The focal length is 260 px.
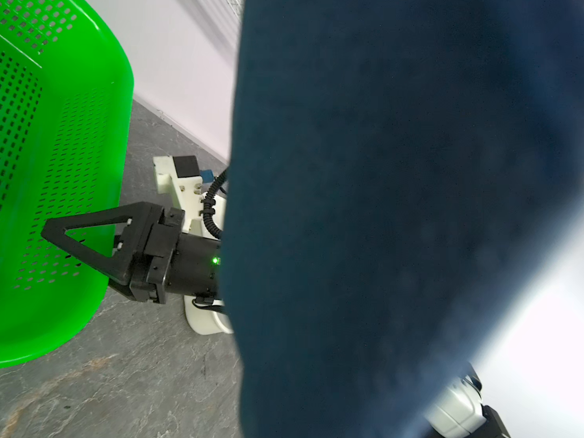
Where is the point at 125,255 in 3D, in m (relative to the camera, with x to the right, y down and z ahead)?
(-0.133, 0.027, 0.217)

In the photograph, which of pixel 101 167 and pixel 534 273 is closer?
pixel 534 273

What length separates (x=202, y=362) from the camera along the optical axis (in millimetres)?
454

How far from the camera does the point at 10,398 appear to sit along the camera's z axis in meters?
0.239

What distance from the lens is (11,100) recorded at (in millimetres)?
307

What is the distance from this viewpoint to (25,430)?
0.794 ft

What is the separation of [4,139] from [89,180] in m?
0.103

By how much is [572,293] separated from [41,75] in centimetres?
110.9

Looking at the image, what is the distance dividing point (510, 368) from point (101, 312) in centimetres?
87.8

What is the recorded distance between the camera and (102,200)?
273 mm

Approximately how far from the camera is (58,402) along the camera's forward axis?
0.268 meters

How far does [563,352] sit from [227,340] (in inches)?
31.11

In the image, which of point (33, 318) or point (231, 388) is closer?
point (33, 318)

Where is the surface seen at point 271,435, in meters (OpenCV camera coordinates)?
(-0.005, 0.050, 0.066)

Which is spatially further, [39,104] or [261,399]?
[39,104]

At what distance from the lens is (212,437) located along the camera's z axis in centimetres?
42.2

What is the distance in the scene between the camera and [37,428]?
249 millimetres
